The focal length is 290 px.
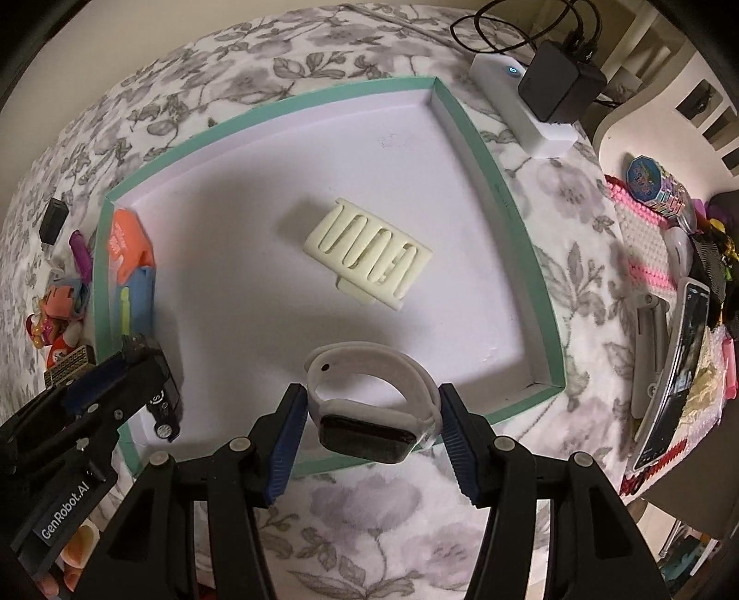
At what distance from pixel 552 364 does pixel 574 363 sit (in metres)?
0.042

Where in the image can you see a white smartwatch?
(370, 402)

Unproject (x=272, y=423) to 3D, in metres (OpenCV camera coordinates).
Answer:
(-0.033, 0.036, 0.088)

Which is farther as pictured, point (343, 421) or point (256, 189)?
point (256, 189)

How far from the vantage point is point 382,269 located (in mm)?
116

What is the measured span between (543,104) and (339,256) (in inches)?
7.55

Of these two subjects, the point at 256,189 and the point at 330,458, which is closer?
the point at 330,458

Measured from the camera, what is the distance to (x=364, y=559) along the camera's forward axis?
145 mm

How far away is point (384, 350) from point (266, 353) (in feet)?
0.252

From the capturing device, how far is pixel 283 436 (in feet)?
0.275

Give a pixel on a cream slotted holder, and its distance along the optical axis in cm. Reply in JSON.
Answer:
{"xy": [368, 260], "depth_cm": 11.6}

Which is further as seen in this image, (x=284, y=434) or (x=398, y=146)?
(x=398, y=146)

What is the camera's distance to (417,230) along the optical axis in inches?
6.52

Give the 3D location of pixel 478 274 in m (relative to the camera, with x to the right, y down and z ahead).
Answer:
(0.067, -0.026, 0.163)

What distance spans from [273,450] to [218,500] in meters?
0.025

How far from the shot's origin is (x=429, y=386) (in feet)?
0.374

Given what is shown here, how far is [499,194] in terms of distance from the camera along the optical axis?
0.486 feet

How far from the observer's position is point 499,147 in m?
0.175

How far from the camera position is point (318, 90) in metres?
0.148
